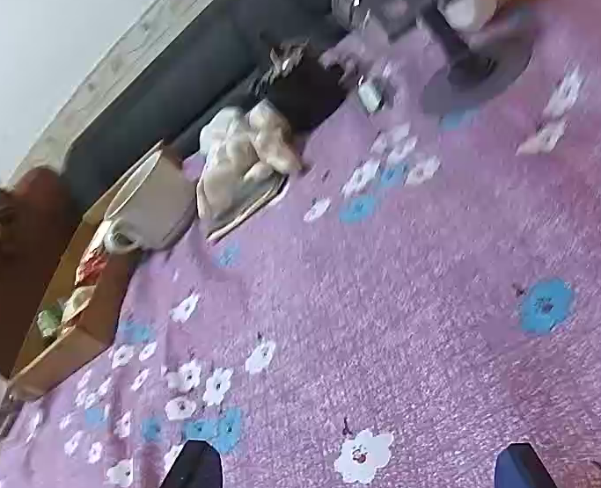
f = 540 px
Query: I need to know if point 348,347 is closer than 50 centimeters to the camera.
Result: yes
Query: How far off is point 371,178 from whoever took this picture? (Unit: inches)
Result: I'd estimate 12.6 inches.
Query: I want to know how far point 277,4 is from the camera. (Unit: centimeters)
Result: 130.2 centimeters.
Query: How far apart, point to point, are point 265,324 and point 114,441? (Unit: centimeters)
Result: Roughly 14.4 centimeters in a straight line.
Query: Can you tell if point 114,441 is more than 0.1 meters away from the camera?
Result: yes
